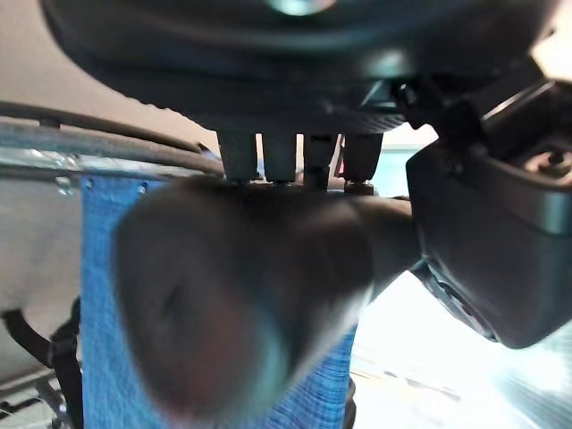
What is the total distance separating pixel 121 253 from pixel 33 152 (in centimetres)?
14.4

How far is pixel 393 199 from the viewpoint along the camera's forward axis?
0.112 m

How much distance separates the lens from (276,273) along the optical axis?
0.257ft

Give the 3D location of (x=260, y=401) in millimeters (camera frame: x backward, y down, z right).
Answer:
(-75, 49, -11)

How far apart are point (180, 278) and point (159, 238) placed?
1.7 centimetres

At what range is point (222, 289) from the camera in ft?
0.252

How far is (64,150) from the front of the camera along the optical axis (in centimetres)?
17.9

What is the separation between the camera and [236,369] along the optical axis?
74mm

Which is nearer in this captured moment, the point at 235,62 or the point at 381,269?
the point at 235,62

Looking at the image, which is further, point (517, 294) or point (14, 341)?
point (14, 341)

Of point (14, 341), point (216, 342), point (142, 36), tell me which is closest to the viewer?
point (142, 36)

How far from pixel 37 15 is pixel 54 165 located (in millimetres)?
453

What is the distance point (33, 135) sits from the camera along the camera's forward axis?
0.163m

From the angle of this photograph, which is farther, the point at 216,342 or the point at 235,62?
the point at 216,342

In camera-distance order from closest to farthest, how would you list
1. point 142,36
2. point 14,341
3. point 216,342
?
1. point 142,36
2. point 216,342
3. point 14,341

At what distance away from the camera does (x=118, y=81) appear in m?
0.057

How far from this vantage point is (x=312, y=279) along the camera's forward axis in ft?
0.267

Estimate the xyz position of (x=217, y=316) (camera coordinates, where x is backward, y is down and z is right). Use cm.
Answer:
(-7.6, 2.6, -2.3)

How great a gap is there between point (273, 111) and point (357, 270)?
55 millimetres

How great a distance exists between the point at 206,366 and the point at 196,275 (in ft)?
0.084

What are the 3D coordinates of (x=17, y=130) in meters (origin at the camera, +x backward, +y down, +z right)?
(-0.151, -0.053, -0.162)

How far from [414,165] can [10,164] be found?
0.250 metres

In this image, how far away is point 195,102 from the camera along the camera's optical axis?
0.061 m
